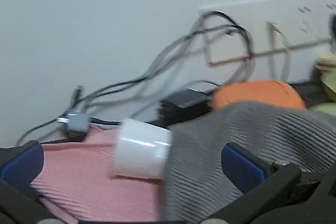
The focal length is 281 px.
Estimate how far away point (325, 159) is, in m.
0.191
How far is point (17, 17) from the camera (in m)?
0.396
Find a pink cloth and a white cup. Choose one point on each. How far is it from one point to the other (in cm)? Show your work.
Pink cloth: at (95, 187), depth ≈ 25.2 cm
White cup: at (141, 153), depth ≈ 25.2 cm
Gap across the image ≈ 5.6 cm
Depth gap = 25.2 − 25.2 = 0.0 cm
Distance = √(gap across the image² + depth gap²) = √(5.6² + 0.0²) = 5.6 cm
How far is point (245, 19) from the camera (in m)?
0.431
